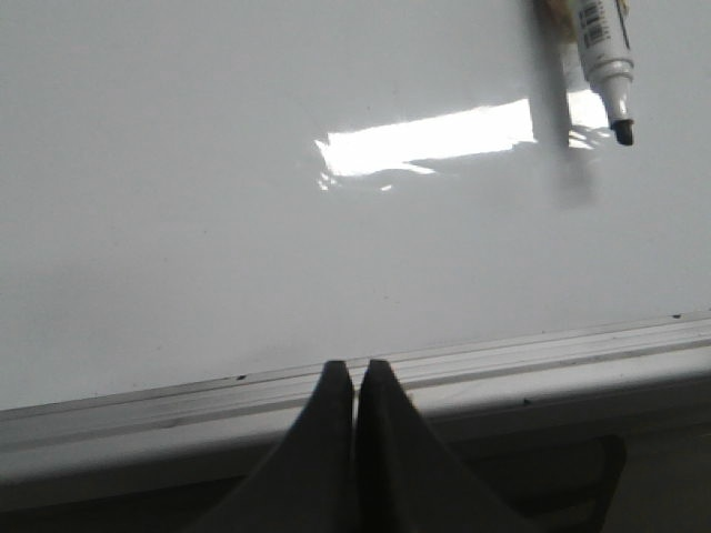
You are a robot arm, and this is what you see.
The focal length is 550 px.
Prompt: What horizontal-and-vertical displacement aligns the gripper with the uncapped marker at pixel (600, 57), in mm?
Response: Shift it 101 mm right and 64 mm up.

Prompt: Measured only along the gripper's pointing direction, how far away from the fingertips is the uncapped marker at pixel (600, 57), in mm?
Response: 137 mm or so.

